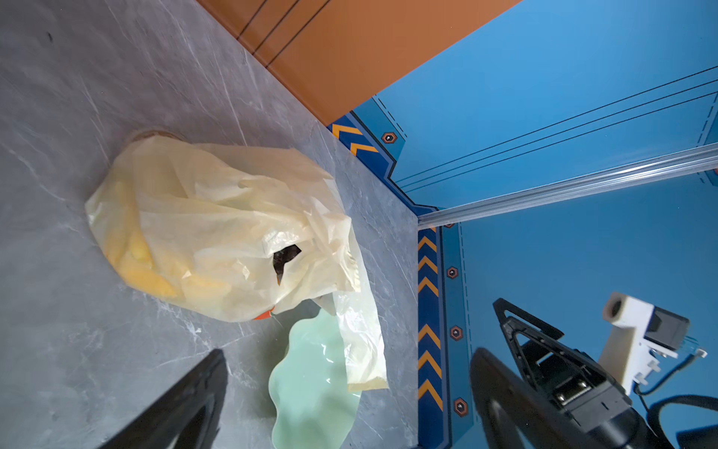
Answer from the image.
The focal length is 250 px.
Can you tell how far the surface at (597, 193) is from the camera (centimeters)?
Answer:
75.6 centimeters
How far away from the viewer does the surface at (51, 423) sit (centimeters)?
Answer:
25.6 centimeters
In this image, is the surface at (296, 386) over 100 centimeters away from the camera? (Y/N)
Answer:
N
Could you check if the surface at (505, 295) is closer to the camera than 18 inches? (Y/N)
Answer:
N
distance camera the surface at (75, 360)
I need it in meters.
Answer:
0.276 meters
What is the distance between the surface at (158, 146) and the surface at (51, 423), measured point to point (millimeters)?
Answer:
286 millimeters
